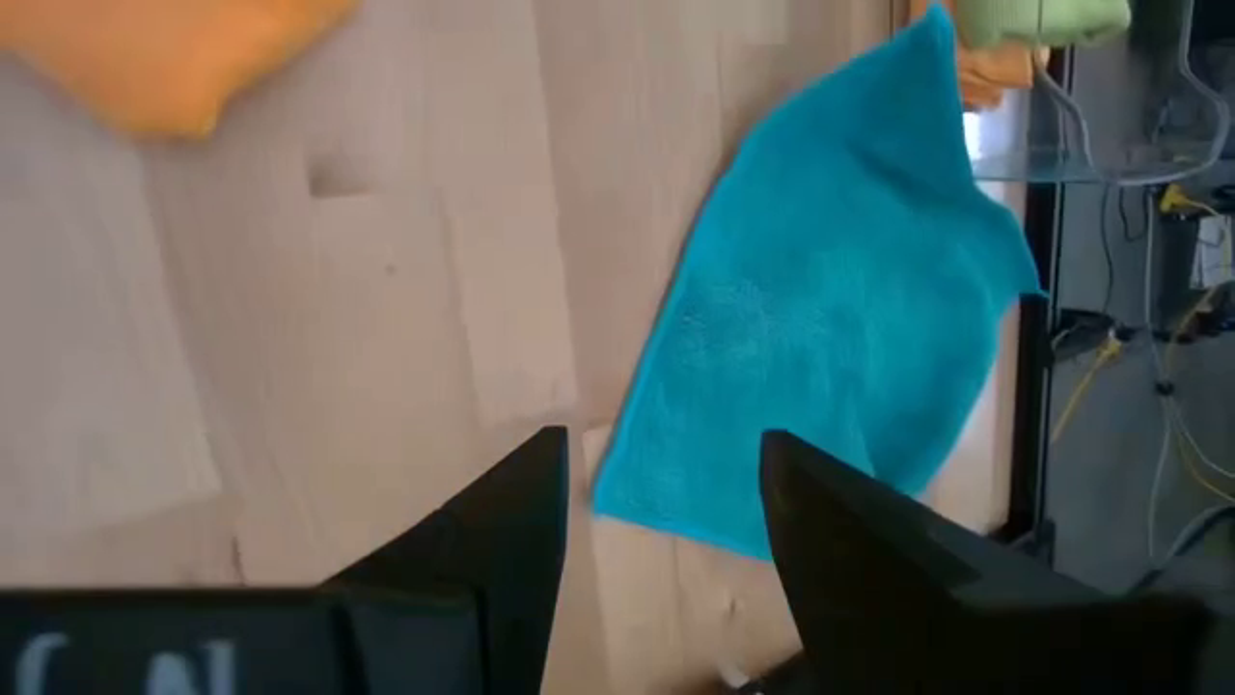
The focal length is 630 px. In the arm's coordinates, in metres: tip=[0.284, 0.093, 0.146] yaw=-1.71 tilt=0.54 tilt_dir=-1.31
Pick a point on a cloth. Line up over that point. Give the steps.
Cloth: at (151, 58)
Spot straight below the gripper: (448, 341)
Offset right in the picture: about -0.086 m
Offset up in the picture: about 0.090 m
Picture right, in the arm's axes = (cos(yaw), sin(yaw)) = (cos(-1.71), sin(-1.71)) = (-0.139, -0.990)
Picture up, in the arm's axes = (-sin(yaw), cos(yaw)) = (0.990, -0.139)
Move = offset right * picture right + offset up * picture up = -0.086 * (-0.139, -0.990) + 0.090 * (0.990, -0.139) = (0.101, 0.073) m
New position = tip + move = (0.284, 0.093) + (0.101, 0.073) = (0.385, 0.166) m
Length of the move = sqrt(0.101^2 + 0.073^2) = 0.125 m
Lined up before moving (within 0.02 m)? 0.125 >= 0.02, so no
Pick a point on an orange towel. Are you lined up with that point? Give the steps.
Orange towel: at (996, 68)
Spot straight below the gripper: (448, 341)
Offset right in the picture: about 0.310 m
Offset up in the picture: about 0.139 m
Picture right, in the arm's axes = (cos(yaw), sin(yaw)) = (cos(-1.71), sin(-1.71)) = (-0.139, -0.990)
Picture up, in the arm's axes = (-sin(yaw), cos(yaw)) = (0.990, -0.139)
Move = offset right * picture right + offset up * picture up = 0.310 * (-0.139, -0.990) + 0.139 * (0.990, -0.139) = (0.095, -0.326) m
New position = tip + move = (0.284, 0.093) + (0.095, -0.326) = (0.379, -0.233) m
Length of the move = sqrt(0.095^2 + (-0.326)^2) = 0.340 m
Lined up (within 0.02 m)? 0.340 >= 0.02, so no
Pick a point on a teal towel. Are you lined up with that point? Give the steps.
Teal towel: at (855, 271)
Spot straight below the gripper: (448, 341)
Offset right in the picture: about 0.235 m
Offset up in the picture: about 0.025 m
Picture right, in the arm's axes = (cos(yaw), sin(yaw)) = (cos(-1.71), sin(-1.71)) = (-0.139, -0.990)
Picture up, in the arm's axes = (-sin(yaw), cos(yaw)) = (0.990, -0.139)
Move = offset right * picture right + offset up * picture up = 0.235 * (-0.139, -0.990) + 0.025 * (0.990, -0.139) = (-0.008, -0.236) m
New position = tip + move = (0.284, 0.093) + (-0.008, -0.236) = (0.276, -0.143) m
Length of the move = sqrt((-0.008)^2 + (-0.236)^2) = 0.236 m
Lined up (within 0.02 m)? 0.236 >= 0.02, so no
